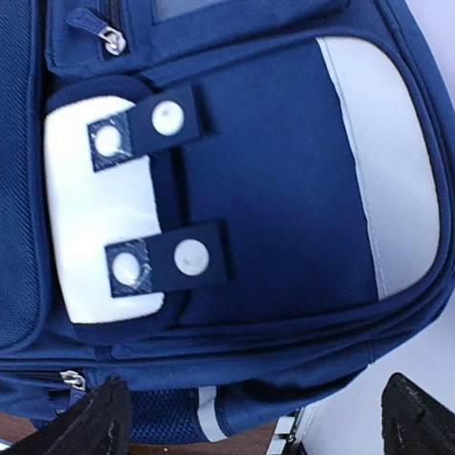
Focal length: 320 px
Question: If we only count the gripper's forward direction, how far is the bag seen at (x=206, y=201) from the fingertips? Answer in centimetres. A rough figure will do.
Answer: 6

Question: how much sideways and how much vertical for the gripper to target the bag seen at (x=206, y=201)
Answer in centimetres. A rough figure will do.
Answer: left 2; up 4

